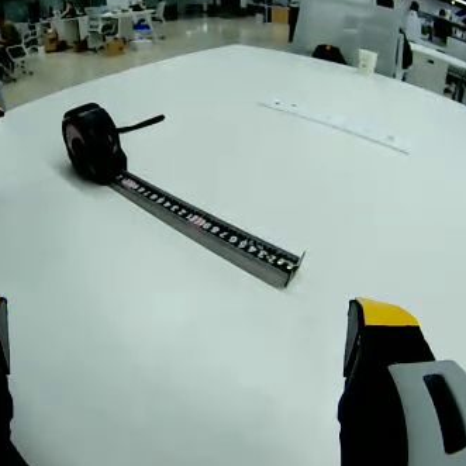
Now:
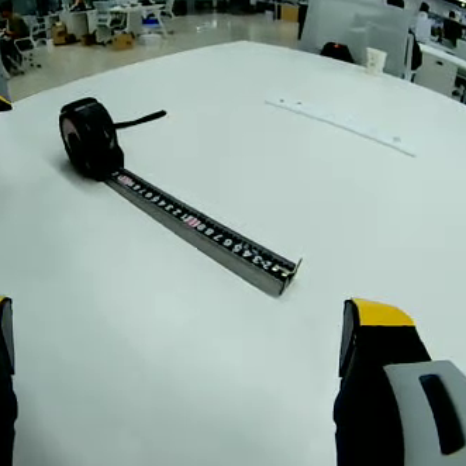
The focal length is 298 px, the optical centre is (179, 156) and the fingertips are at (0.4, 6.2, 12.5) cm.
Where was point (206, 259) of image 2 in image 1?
[211, 256]
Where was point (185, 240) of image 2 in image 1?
[190, 238]
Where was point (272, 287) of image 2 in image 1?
[277, 280]
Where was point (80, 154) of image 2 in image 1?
[84, 158]
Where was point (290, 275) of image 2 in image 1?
[294, 268]
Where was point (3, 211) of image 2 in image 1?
[3, 216]
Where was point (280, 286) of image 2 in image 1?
[285, 278]
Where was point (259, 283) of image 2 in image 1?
[265, 277]
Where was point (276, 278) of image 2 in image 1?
[281, 270]
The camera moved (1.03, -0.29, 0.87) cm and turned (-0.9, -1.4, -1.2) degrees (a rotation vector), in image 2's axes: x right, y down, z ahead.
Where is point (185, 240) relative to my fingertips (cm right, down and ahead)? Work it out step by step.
In image 1: (190, 238)
Lens distortion: small
Corrected for the turn = (190, 238) rotated by (0.9, 1.4, 1.2) degrees = (196, 233)
Shift in x = 196 - 185 = 11 px
Pixels from centre = 196 - 179 = 17 px
Depth = (focal length * move right - pixels from centre * move ahead) / shift = (298 * 1.03 - 17 * 0.87) / 11 = (306.94 - 14.79) / 11 = 292.15 / 11 = 26.6 cm
Right of the camera = (x - centre x) * depth / focal length = (185 - 179) * 26.6 / 298 = 0.5 cm
Down from the camera = (y - centre y) * depth / focal length = (240 - 156) * 26.6 / 298 = 7.5 cm
Offset = (right, down, depth) - fingertips = (0.5, 7.5, 26.6) - (0.4, 6.2, 12.5) = (0.1, 1.3, 14.1) cm
Between the fingers? no
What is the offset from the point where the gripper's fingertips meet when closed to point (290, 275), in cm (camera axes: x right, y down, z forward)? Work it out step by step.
In image 1: (294, 268)
Lens distortion: too large to triangulate
Estimated depth: about 20.3 cm
Right of the camera: about 8.4 cm
Down from the camera: about 9.1 cm
Offset = (right, down, depth) - fingertips = (8.4, 9.1, 20.3) - (0.4, 6.2, 12.5) = (8.0, 2.9, 7.8) cm
Between the fingers? no
